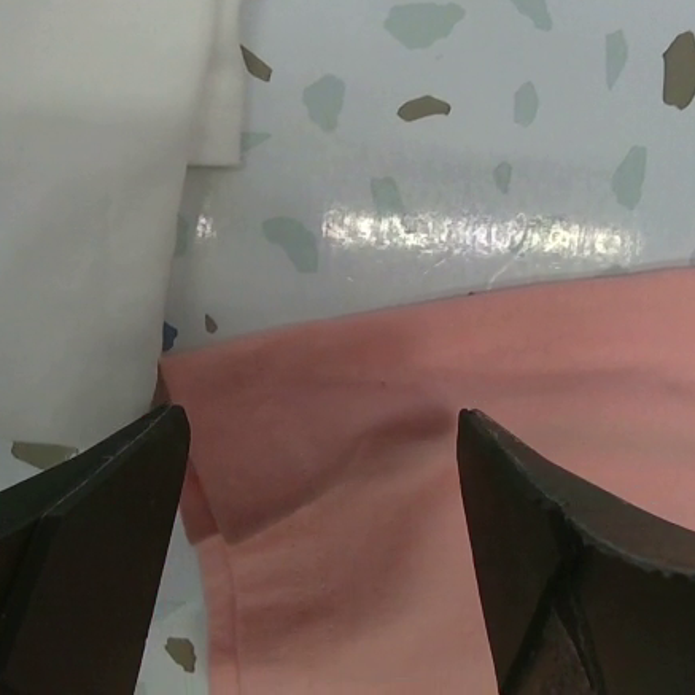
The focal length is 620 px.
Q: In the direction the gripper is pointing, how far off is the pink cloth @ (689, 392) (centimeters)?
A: 2.6
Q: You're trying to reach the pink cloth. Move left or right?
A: right
